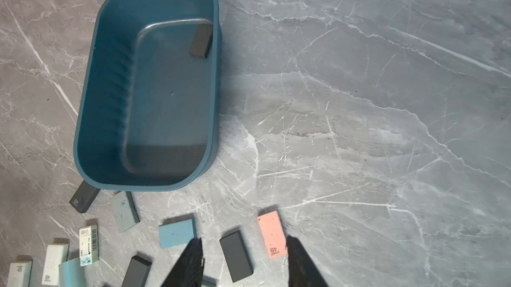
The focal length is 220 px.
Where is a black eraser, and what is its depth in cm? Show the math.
Position in the image: (236, 259)
Endpoints: (225, 258), (248, 250)
Apparent size = √((248 − 225)² + (258 − 250)²) = 24 px
True size ≈ 2.8 cm
Distance = focal length × true size / apparent size = 220 × 2.8 / 24 = 25.7 cm
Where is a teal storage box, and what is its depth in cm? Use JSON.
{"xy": [95, 123], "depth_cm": 27.9}
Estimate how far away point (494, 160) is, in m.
0.242
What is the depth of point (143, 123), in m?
0.315
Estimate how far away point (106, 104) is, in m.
0.295
